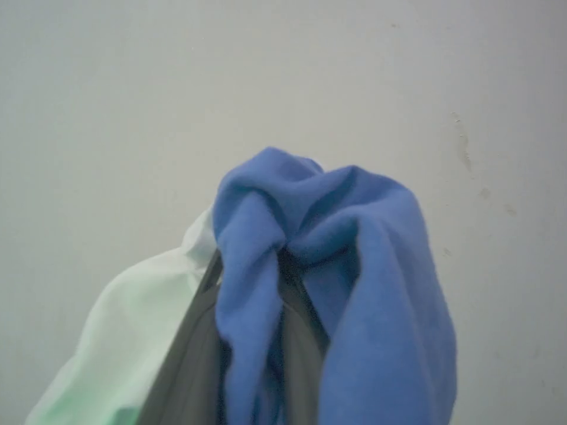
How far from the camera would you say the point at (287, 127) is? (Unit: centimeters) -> I'd estimate 42.9 cm.
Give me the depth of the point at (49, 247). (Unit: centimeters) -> About 41.4 cm.
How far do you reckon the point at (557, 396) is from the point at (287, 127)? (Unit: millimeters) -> I get 569 mm.
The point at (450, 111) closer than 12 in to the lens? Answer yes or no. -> no
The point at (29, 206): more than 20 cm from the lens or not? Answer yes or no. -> yes
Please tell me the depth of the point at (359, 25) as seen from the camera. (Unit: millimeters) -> Roughly 406 mm.
